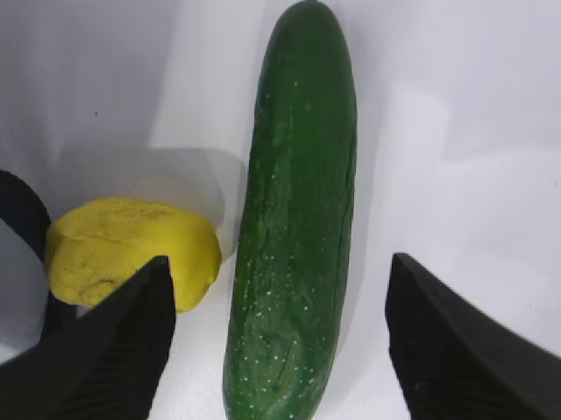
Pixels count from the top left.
<question>If you scanned the image starting at its right edge, which would you reach last, the cucumber or the lemon?</question>
<answer>the lemon</answer>
<question>Along the image's horizontal, which way should someone push the cucumber to move it toward the lemon, left or right?</question>
<answer>left</answer>
